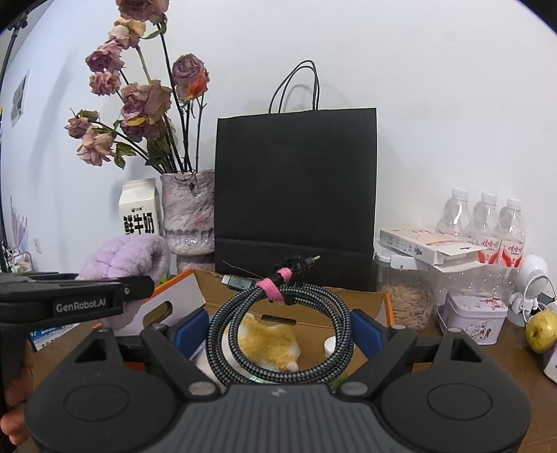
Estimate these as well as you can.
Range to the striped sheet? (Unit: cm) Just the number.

Not visible.

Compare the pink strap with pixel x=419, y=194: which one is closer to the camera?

pink strap

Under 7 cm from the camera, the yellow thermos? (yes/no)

Yellow thermos not found.

